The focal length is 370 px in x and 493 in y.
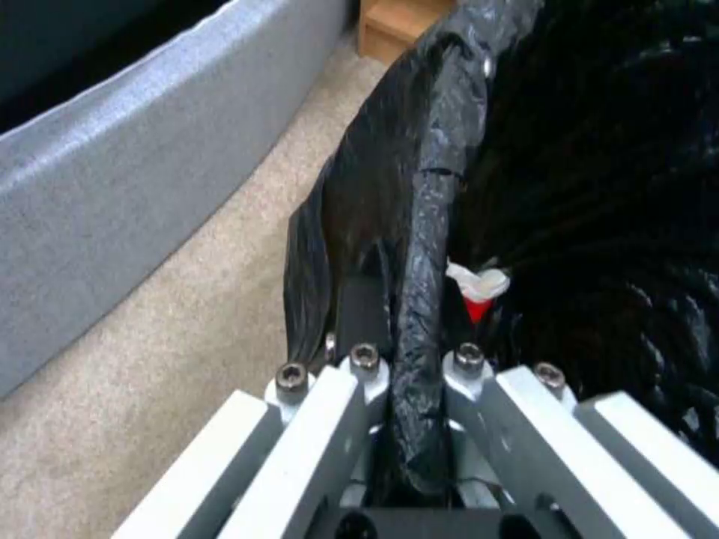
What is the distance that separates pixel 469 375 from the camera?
0.092m

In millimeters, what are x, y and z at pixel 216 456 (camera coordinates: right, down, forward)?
(-27, 26, 68)

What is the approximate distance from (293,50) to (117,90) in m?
0.278

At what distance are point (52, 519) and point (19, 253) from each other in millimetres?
194

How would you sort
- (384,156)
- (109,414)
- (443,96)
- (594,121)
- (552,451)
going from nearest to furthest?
(552,451) < (443,96) < (384,156) < (594,121) < (109,414)

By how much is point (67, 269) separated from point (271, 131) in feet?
1.027

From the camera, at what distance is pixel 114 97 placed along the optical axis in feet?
1.214

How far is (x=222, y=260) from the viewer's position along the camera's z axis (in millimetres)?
505

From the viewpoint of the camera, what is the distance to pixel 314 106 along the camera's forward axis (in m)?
0.677

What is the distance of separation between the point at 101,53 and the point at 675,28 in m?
0.453

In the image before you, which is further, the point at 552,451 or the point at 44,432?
the point at 44,432

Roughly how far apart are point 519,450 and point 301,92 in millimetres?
642

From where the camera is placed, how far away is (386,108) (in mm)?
140

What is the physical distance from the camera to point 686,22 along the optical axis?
0.155 meters

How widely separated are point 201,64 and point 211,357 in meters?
0.260

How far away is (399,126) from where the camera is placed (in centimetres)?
13.1

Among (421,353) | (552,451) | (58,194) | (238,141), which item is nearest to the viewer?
(552,451)

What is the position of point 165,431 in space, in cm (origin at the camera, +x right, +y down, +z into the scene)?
(-21.1, 13.3, 39.5)

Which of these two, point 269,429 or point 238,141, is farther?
point 238,141

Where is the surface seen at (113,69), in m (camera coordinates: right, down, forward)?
(-0.256, -0.156, 0.376)

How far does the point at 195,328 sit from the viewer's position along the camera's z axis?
0.455 metres

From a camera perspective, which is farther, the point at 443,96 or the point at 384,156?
the point at 384,156

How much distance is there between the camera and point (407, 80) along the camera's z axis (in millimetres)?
130
